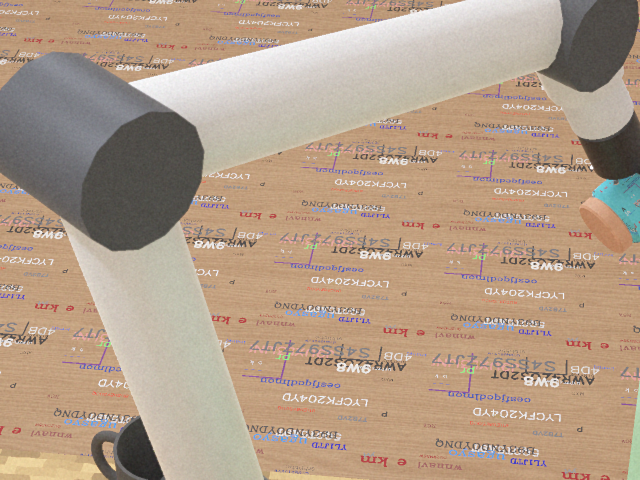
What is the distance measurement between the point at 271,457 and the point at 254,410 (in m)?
0.123

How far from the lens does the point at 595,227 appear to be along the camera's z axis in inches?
55.75

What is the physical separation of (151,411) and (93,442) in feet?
0.964

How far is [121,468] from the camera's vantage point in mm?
1260

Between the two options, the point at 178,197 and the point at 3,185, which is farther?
the point at 3,185

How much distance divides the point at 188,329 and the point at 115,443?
319 mm

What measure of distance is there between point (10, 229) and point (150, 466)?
1893 millimetres

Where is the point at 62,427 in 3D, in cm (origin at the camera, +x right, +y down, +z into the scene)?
(-45.5, 33.2, 267.7)

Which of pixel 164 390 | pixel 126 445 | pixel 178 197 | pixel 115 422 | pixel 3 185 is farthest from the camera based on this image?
pixel 3 185

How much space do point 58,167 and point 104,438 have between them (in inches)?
19.26

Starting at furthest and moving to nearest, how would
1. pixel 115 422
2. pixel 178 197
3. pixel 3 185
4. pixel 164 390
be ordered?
1. pixel 3 185
2. pixel 115 422
3. pixel 164 390
4. pixel 178 197

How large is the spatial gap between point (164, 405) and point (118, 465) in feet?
0.807

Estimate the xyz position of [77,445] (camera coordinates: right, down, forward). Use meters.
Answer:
(-0.423, 0.358, 2.639)

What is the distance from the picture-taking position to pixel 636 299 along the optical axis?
2.909 meters

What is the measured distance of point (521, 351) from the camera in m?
2.799

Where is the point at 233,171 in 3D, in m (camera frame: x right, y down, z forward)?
(-0.189, -0.150, 3.306)

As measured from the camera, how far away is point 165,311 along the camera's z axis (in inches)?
38.49

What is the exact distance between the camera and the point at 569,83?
124.1 centimetres

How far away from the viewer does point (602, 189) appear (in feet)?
4.591

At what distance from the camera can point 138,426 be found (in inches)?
51.66

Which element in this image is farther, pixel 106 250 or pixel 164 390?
pixel 164 390

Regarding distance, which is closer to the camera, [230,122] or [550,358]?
[230,122]

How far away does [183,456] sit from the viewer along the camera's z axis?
3.531 ft
